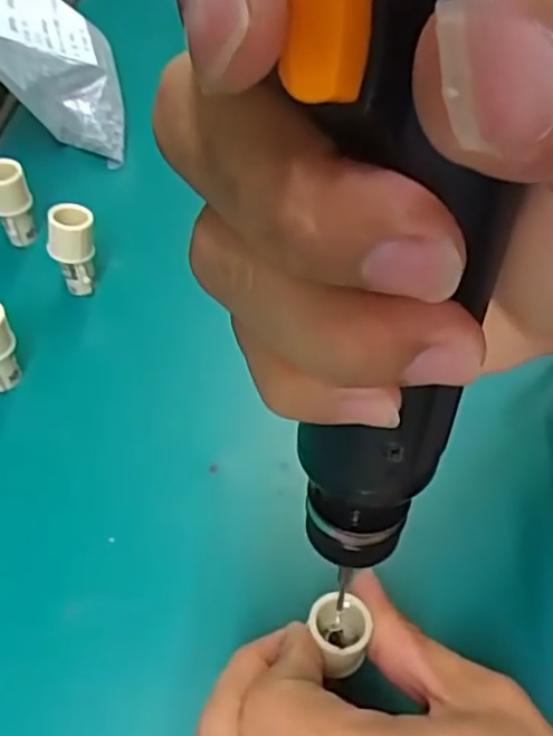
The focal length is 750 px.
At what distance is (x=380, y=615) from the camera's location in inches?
8.73

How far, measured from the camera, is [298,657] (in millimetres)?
202

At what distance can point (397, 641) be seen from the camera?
0.216m

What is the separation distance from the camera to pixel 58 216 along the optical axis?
0.329 meters

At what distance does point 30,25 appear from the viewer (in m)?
0.395

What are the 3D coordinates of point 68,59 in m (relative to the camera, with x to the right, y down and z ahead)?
(-0.106, -0.158, 0.389)

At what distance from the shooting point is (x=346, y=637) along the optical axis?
0.231 metres

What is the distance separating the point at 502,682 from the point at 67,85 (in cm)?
34.7

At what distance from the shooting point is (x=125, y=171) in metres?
0.411

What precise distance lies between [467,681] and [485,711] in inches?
0.46

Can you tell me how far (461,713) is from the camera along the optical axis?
7.53 inches

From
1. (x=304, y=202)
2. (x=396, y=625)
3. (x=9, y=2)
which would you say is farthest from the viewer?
(x=9, y=2)

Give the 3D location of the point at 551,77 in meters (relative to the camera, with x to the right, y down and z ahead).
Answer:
(0.030, -0.031, 0.081)

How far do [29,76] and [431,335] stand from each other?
12.99 inches

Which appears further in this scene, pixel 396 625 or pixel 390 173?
pixel 396 625

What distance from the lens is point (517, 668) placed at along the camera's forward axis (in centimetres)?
24.7

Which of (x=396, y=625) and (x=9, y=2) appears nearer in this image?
(x=396, y=625)

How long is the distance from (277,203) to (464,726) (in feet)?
0.481

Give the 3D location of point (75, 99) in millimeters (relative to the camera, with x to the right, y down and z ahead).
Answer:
(-107, -142, 403)

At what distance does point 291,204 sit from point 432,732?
0.460 ft

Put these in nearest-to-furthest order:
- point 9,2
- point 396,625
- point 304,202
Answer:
point 304,202 < point 396,625 < point 9,2

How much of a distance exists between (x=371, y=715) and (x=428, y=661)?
0.035m
